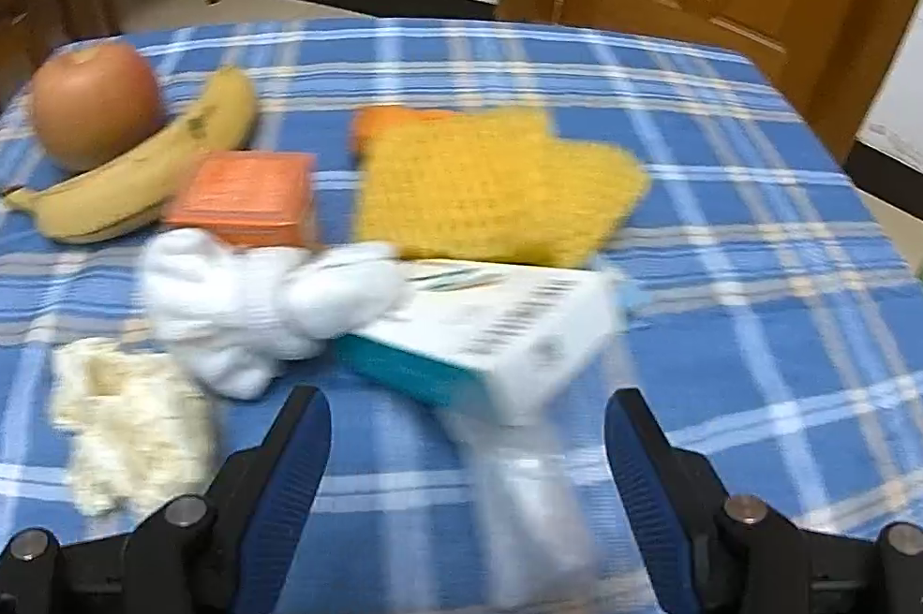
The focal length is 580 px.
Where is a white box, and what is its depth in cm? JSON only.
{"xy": [483, 339], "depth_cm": 14.8}
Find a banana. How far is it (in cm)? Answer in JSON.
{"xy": [113, 199], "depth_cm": 21.0}
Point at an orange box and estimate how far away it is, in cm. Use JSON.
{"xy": [254, 199], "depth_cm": 19.2}
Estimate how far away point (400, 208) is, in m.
0.22
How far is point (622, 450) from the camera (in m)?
0.10
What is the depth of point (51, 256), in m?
0.21
